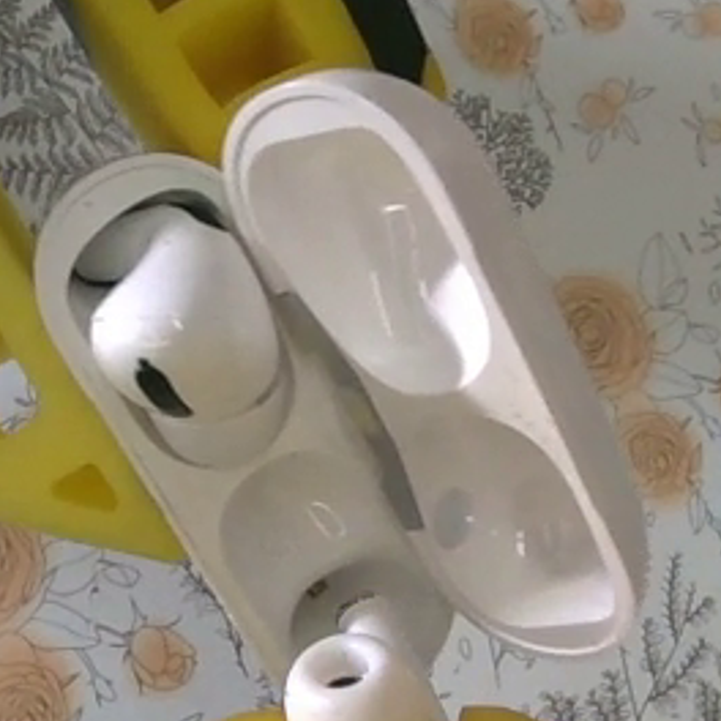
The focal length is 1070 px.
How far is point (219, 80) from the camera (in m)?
0.102
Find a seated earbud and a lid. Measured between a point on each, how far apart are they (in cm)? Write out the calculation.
Seated earbud: pixel (187, 337), depth ≈ 8.6 cm
Lid: pixel (367, 200), depth ≈ 9.0 cm
Offset in the image plane ≈ 1.9 cm
Depth offset = 9.0 - 8.6 = 0.4 cm
Straight-line distance = √(offset in the image plane² + depth offset²) = √(1.9² + 0.4²) = 1.9 cm
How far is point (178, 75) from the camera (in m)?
0.096
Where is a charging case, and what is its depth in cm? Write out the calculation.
Position in the image: (430, 465)
Opposite edges: (163, 504), (556, 308)
Size in the image = √((556 - 163)² + (504 - 308)²) = 439 px
Actual size ≈ 4.1 cm
Depth = focal length · actual size / size in the image = 1070 · 4.1 / 439 = 10.0 cm
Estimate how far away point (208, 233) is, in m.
0.092
